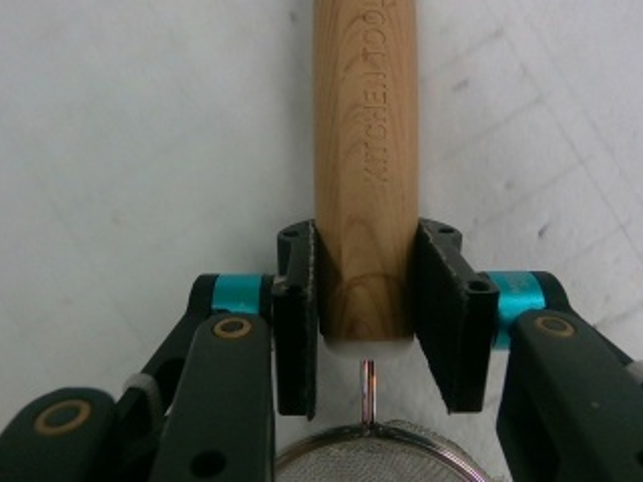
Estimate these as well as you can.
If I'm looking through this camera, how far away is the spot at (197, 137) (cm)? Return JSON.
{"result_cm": 11}

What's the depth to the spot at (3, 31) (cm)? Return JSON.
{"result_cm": 11}

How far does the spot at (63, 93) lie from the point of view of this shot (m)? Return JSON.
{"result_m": 0.11}

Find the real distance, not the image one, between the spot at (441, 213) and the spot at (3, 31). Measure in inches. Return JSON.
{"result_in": 5}

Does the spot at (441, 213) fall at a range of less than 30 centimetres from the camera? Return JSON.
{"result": true}

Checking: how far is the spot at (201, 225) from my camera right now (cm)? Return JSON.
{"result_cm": 11}

